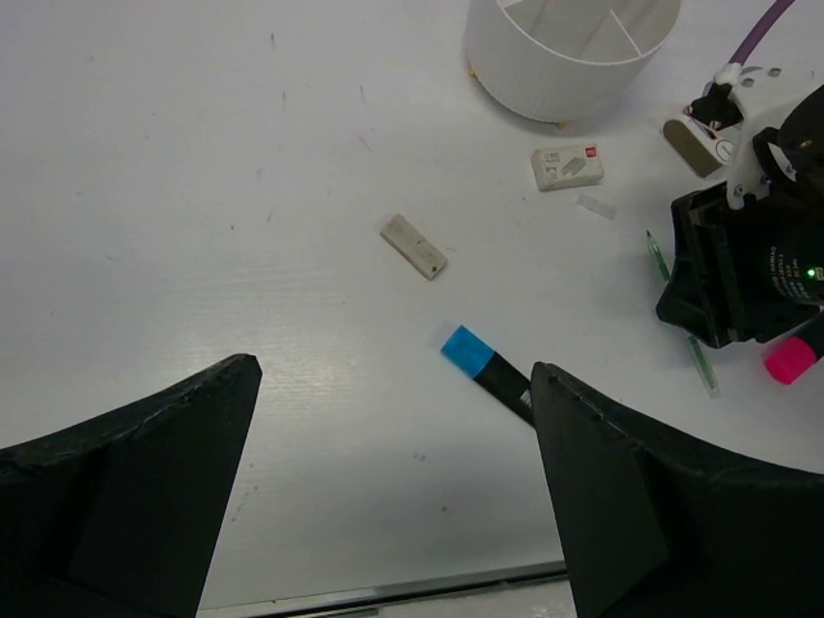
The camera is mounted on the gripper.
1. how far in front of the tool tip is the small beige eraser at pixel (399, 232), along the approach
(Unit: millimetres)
212
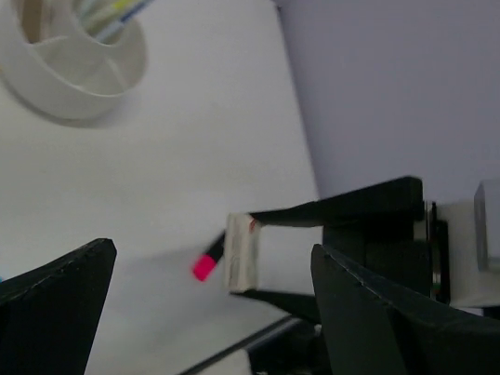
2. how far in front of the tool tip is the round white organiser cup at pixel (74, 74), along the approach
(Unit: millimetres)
284
